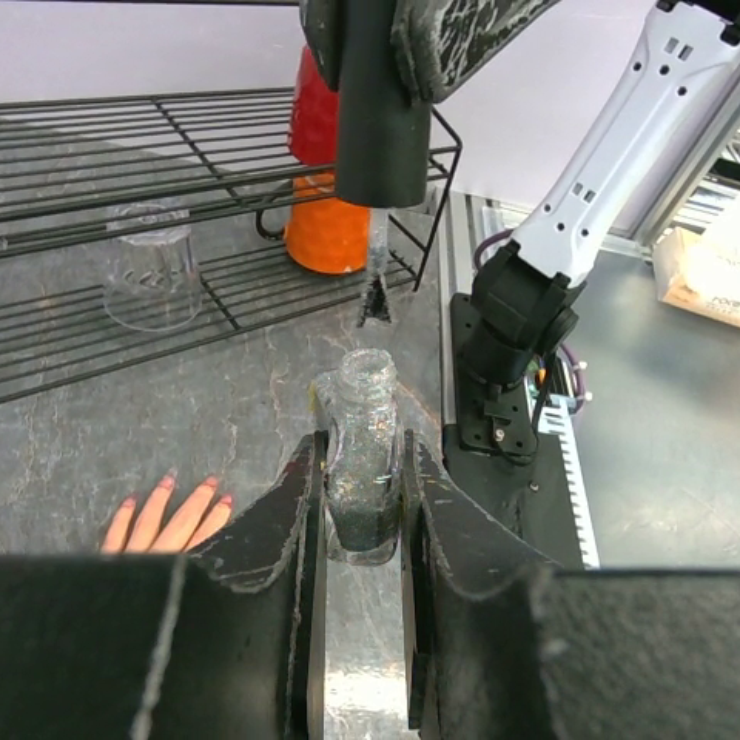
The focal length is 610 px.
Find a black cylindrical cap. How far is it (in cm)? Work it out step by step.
Position in the image: (383, 137)
Edges: (340, 102), (429, 105)
Apparent span = √((429 − 340)² + (105 − 102)²) = 89 px
Physical span ≈ 1.4 cm
Distance = focal length × physical span ÷ apparent span = 610 × 1.4 ÷ 89 = 9.6 cm
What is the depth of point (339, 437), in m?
0.12
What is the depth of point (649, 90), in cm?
39.8
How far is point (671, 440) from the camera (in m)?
0.60
